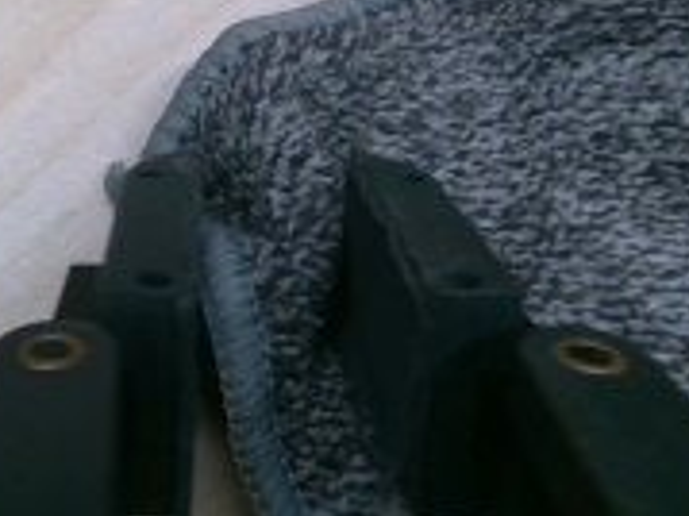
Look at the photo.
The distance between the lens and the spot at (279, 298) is 10 centimetres.
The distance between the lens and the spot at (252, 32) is 11 centimetres.
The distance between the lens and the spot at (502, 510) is 8 centimetres.
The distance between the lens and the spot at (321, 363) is 10 centimetres.
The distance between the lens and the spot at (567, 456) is 6 centimetres.
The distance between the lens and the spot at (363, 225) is 9 centimetres.
